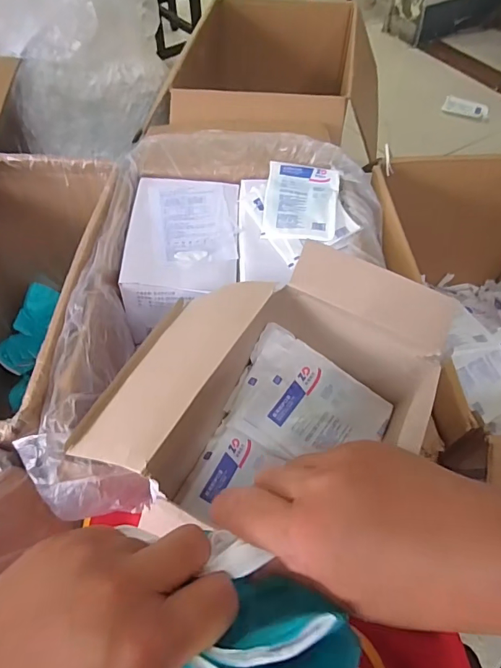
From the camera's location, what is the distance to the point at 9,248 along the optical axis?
3.457 feet

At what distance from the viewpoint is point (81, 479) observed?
50.6cm

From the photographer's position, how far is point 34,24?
1122 mm

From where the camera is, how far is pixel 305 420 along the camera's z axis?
0.569m

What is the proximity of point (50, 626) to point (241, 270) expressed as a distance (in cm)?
62.2

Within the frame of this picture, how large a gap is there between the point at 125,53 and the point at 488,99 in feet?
6.514

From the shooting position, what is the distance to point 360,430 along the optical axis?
0.563 m

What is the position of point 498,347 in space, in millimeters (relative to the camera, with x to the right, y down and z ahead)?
(459, 26, 797)

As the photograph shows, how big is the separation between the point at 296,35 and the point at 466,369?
118.1 centimetres

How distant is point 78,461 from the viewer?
1.671ft

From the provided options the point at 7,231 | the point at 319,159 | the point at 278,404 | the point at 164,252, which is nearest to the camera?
the point at 278,404

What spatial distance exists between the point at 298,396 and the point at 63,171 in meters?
0.690

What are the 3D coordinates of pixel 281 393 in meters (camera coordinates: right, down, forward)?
(0.041, 0.079, 0.580)

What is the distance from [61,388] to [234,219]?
426 mm

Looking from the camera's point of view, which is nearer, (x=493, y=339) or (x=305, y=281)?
(x=305, y=281)

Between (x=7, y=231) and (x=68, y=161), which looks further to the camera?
(x=7, y=231)

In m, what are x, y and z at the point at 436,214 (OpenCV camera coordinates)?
(0.532, -0.340, 1.231)

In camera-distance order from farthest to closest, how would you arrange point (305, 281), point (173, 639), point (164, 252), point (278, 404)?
point (164, 252) > point (278, 404) > point (305, 281) > point (173, 639)

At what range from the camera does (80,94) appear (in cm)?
123.2

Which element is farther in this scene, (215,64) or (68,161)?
(215,64)

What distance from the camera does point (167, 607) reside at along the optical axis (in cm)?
16.6

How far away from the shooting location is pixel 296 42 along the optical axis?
1365mm

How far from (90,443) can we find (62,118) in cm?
111.4
